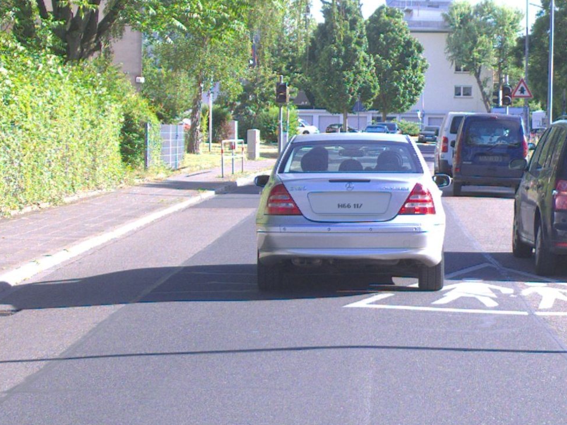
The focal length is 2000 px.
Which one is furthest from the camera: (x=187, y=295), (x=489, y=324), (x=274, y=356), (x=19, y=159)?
(x=19, y=159)

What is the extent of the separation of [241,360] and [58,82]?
835 inches

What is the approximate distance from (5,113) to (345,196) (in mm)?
13081

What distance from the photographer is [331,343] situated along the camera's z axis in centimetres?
1425

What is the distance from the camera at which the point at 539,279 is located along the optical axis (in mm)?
20220

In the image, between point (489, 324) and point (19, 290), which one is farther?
point (19, 290)

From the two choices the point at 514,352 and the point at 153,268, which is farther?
the point at 153,268

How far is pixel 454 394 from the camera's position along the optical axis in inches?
453

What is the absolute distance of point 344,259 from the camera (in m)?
16.8

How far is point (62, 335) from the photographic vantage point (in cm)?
1526

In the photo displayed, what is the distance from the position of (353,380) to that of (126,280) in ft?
26.4

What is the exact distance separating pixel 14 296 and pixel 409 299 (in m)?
3.86

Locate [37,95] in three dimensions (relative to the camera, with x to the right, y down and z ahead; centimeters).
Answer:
(-386, -183, 3157)

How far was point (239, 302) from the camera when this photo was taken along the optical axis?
17.4m

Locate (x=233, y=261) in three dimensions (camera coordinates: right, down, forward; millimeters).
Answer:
(-564, 543, 22443)

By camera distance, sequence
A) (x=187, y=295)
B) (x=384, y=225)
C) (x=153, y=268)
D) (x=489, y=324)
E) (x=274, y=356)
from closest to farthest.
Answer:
(x=274, y=356)
(x=489, y=324)
(x=384, y=225)
(x=187, y=295)
(x=153, y=268)

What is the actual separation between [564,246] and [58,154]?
1496 cm

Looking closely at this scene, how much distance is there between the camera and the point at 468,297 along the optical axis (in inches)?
709

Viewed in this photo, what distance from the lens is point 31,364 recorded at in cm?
1345

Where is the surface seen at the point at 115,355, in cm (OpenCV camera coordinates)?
(-114, 96, 1374)

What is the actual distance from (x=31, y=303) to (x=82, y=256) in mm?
4828

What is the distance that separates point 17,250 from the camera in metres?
23.1

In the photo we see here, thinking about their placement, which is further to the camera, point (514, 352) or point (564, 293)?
point (564, 293)
